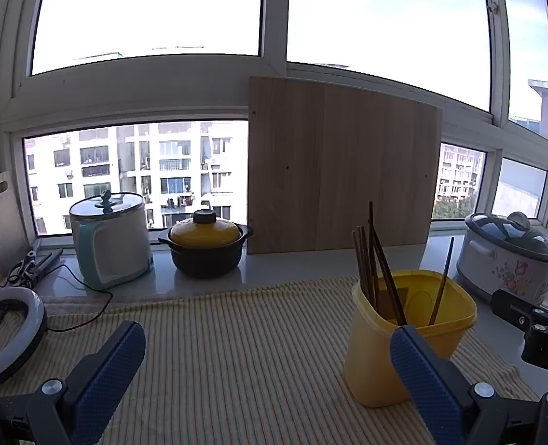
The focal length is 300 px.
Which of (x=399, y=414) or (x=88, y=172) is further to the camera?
(x=88, y=172)

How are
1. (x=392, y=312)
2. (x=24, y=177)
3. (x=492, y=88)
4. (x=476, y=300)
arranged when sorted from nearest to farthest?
(x=392, y=312) < (x=476, y=300) < (x=24, y=177) < (x=492, y=88)

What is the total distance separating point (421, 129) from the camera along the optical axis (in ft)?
2.374

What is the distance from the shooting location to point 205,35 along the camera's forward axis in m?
0.586

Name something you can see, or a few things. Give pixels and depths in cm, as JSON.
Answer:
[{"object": "container", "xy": [375, 362], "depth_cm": 27.7}, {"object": "yellow-lidded black pot", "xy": [206, 245], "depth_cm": 55.7}, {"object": "leaning wooden board", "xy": [341, 168], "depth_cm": 69.8}, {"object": "pale rice cooker", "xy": [112, 240], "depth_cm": 49.0}, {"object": "cloth", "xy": [225, 370], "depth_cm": 35.6}]

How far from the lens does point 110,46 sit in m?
0.532

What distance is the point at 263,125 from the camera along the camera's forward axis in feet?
2.059

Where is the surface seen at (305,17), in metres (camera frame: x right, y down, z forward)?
(0.087, -0.547, 0.653)

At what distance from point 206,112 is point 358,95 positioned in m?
0.361

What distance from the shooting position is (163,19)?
0.545m

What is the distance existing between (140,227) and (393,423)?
54.8cm

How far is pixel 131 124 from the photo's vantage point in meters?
0.623

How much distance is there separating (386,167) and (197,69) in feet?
1.705

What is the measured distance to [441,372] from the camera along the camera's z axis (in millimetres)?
72

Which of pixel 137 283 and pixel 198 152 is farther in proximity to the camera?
pixel 198 152

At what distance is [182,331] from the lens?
42.2 cm

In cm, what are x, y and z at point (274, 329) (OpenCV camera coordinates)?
(0.1, 16.7, 44.6)

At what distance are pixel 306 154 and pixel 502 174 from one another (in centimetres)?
100.5
